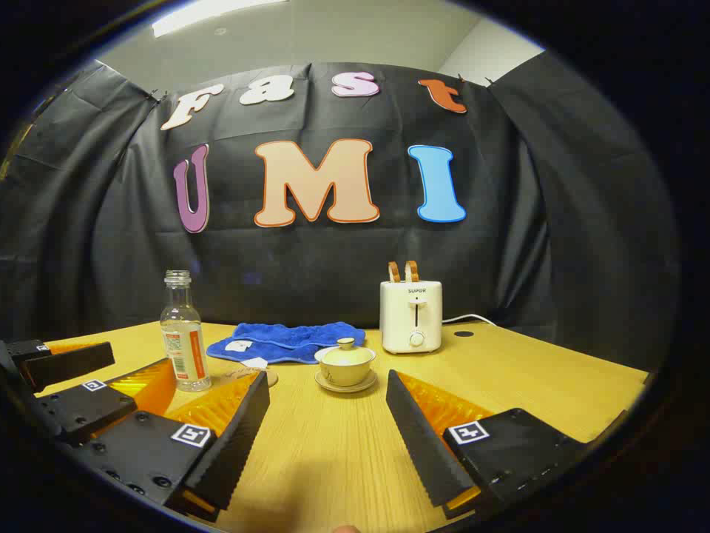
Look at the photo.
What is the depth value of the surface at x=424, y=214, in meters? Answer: 0.682
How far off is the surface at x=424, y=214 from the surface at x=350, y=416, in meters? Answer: 0.629
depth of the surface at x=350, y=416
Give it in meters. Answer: 0.237
